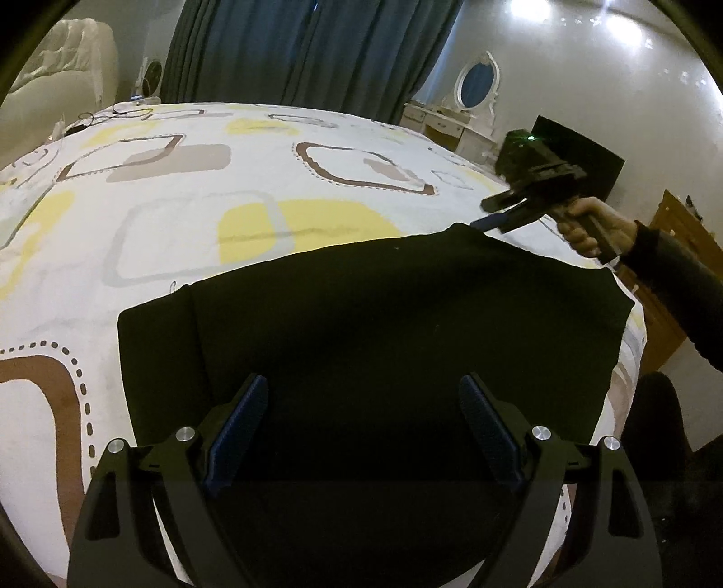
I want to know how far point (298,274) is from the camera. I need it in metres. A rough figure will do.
About 0.16 metres.
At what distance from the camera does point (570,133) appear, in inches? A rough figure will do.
About 53 inches.
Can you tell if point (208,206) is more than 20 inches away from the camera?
No.
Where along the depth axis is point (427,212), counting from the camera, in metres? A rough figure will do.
About 0.38 metres.
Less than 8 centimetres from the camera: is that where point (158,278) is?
No.
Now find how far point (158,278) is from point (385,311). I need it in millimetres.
About 154 millimetres.
